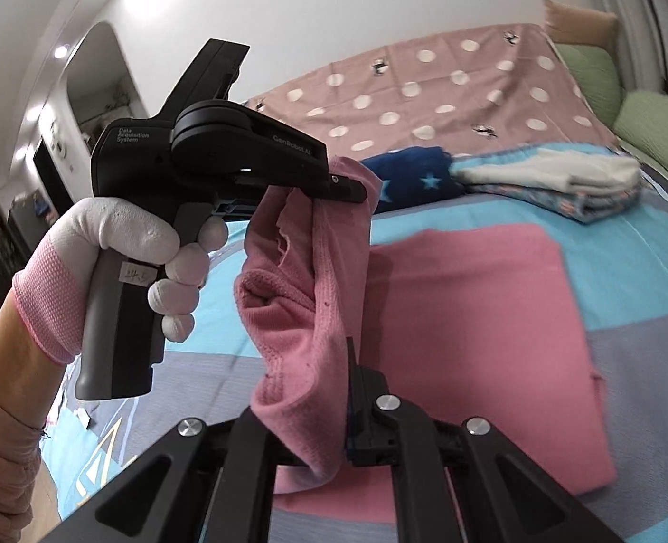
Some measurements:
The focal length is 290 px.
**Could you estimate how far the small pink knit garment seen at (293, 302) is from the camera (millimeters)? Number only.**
134

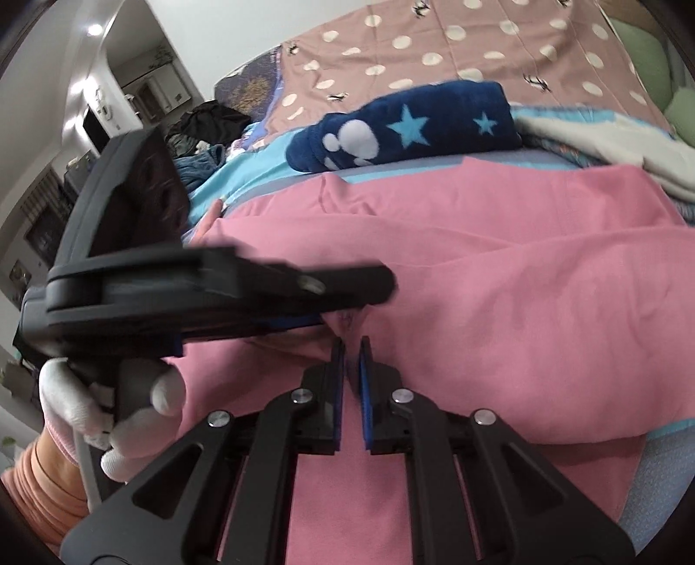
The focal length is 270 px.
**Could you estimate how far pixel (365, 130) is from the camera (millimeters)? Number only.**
318

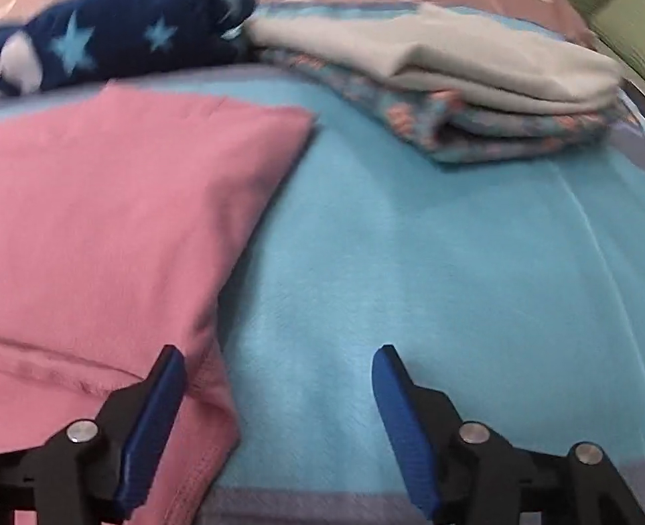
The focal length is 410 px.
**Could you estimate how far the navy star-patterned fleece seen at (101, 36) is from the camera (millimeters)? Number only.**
279

